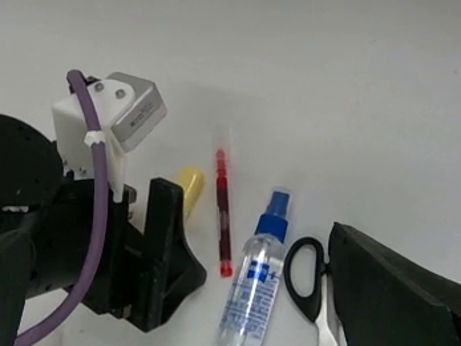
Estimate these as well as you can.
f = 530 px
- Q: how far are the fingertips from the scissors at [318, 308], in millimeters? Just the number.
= 246
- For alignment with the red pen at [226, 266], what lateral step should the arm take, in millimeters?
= 28 right
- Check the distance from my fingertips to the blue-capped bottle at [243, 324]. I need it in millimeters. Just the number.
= 230
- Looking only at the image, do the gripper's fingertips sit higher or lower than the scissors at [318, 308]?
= higher
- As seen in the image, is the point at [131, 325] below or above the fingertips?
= below
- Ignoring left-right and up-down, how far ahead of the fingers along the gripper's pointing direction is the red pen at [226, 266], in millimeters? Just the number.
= 126
